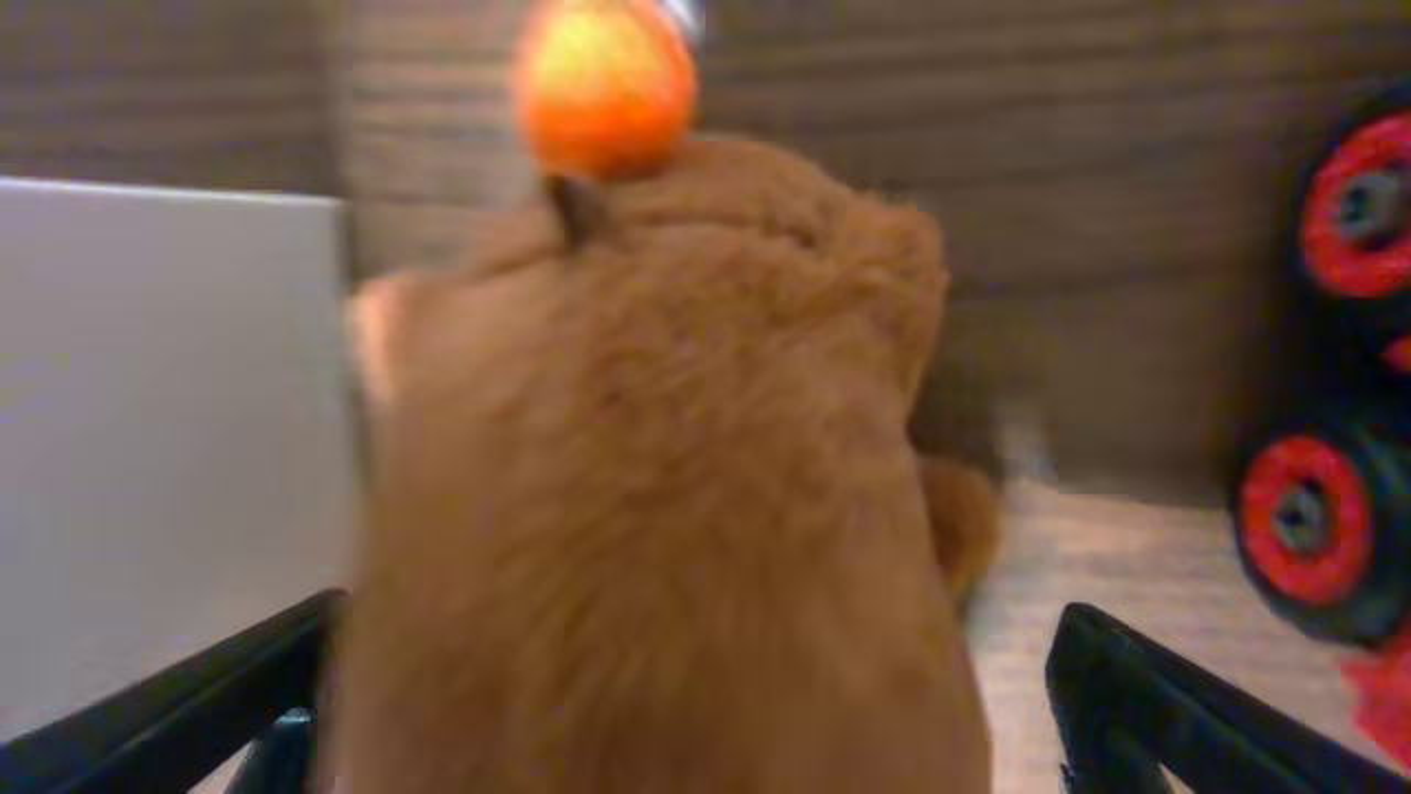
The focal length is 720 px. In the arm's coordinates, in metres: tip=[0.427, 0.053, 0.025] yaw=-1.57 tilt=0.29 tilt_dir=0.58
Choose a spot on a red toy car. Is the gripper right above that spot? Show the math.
Red toy car: pixel (1334, 442)
Spot straight below the gripper: (730, 552)
Offset right in the image ≈ 0.082 m
Offset up in the image ≈ 0.028 m
Image right, in the arm's axes = (cos(yaw), sin(yaw)) = (cos(-1.57), sin(-1.57)) = (0.001, -1.000)
Image up, in the arm's axes = (-sin(yaw), cos(yaw)) = (1.000, 0.001)
Move = offset right * image right + offset up * image up = 0.082 * (0.001, -1.000) + 0.028 * (1.000, 0.001) = (0.028, -0.082) m
New position = tip + move = (0.427, 0.053) + (0.028, -0.082) = (0.455, -0.029) m
Distance to move = sqrt(0.028^2 + (-0.082)^2) = 0.087 m
Lined up (within 0.02 m)? 0.087 >= 0.02, so no
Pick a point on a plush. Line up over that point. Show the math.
Plush: pixel (660, 508)
Spot straight below the gripper: (730, 552)
Offset right in the image ≈ -0.004 m
Offset up in the image ≈ 0.023 m
Image right, in the arm's axes = (cos(yaw), sin(yaw)) = (cos(-1.57), sin(-1.57)) = (0.001, -1.000)
Image up, in the arm's axes = (-sin(yaw), cos(yaw)) = (1.000, 0.001)
Move = offset right * image right + offset up * image up = -0.004 * (0.001, -1.000) + 0.023 * (1.000, 0.001) = (0.023, 0.004) m
New position = tip + move = (0.427, 0.053) + (0.023, 0.004) = (0.450, 0.057) m
Distance to move = sqrt(0.023^2 + 0.004^2) = 0.023 m
Lined up to begin with (within 0.02 m)? 0.023 >= 0.02, so no
